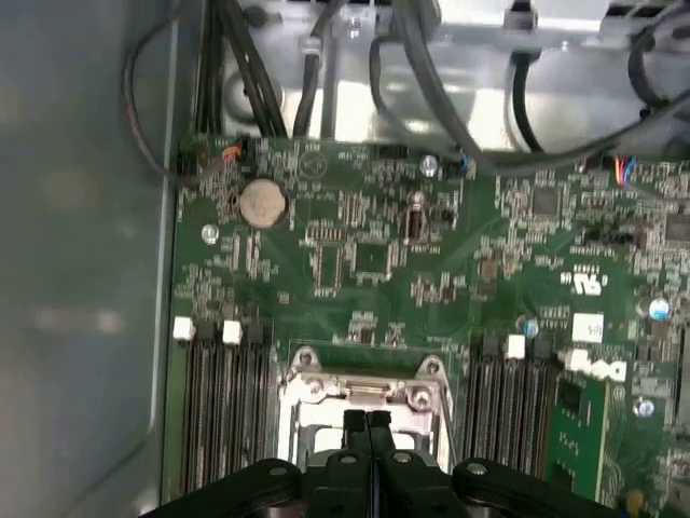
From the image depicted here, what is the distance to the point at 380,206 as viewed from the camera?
187mm

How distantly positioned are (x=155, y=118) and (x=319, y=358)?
12.1 centimetres

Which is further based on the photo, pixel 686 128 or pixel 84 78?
pixel 686 128

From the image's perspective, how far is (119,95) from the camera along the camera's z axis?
0.476 feet

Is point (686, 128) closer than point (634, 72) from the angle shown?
No

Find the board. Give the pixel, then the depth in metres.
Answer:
(368, 260), 0.188 metres

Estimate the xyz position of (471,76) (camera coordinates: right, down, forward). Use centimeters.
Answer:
(6.0, -8.7, 19.8)

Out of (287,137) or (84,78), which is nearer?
(84,78)

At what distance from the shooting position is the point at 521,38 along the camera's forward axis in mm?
110

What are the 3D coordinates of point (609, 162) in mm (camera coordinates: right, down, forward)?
(107, -41, 170)

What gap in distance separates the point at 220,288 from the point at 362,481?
11.6 cm

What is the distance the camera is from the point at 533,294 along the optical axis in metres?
0.186

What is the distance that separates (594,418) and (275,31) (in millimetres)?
215

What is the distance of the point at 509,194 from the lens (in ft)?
0.608

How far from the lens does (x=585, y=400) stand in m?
0.160

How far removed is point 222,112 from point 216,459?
0.527 ft

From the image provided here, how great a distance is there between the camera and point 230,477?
10.1 cm

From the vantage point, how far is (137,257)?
16.5 centimetres
